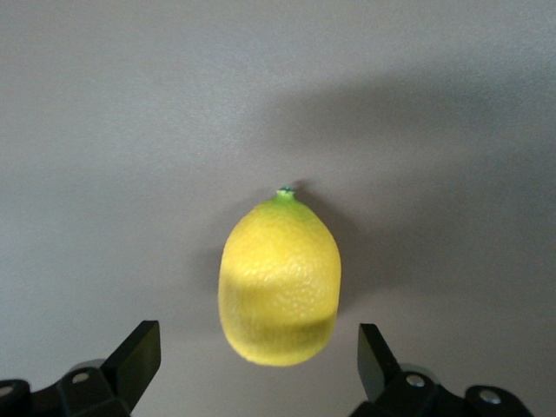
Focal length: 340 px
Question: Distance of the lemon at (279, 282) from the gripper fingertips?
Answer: 36 mm

